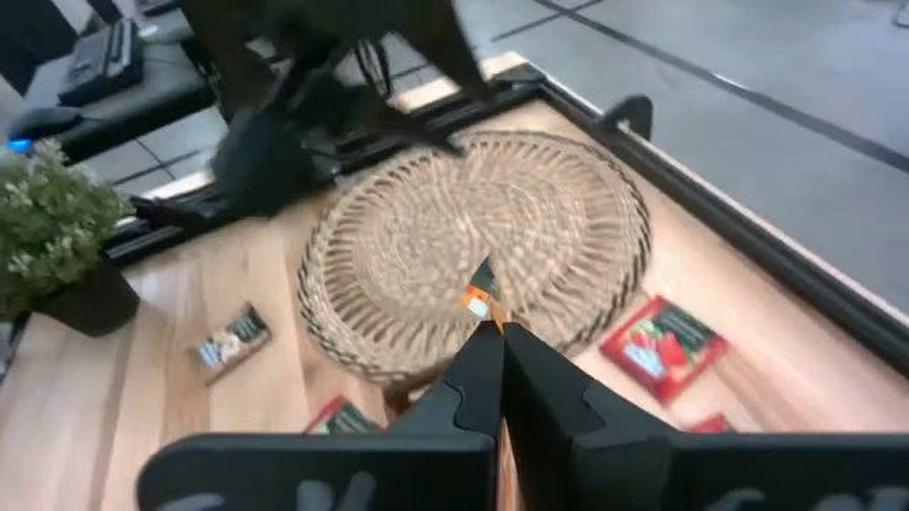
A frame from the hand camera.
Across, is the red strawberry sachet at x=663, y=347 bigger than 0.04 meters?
yep
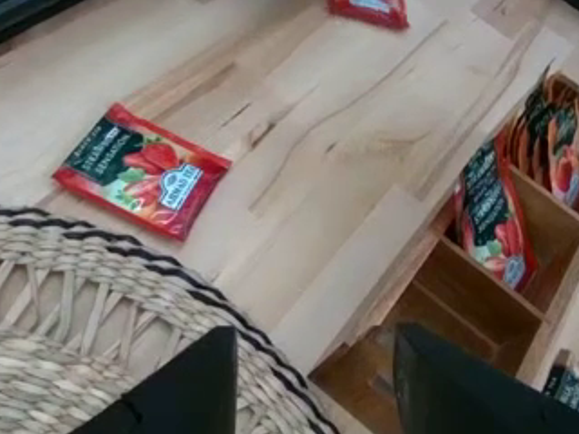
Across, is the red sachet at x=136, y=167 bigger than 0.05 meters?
yep
